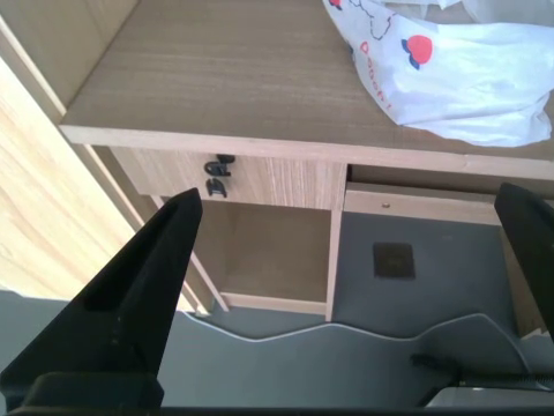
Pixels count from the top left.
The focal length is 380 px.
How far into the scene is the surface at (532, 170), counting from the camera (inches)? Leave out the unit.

15.0

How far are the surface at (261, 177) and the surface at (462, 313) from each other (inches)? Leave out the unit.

30.6

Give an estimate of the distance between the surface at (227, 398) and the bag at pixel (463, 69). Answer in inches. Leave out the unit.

34.3

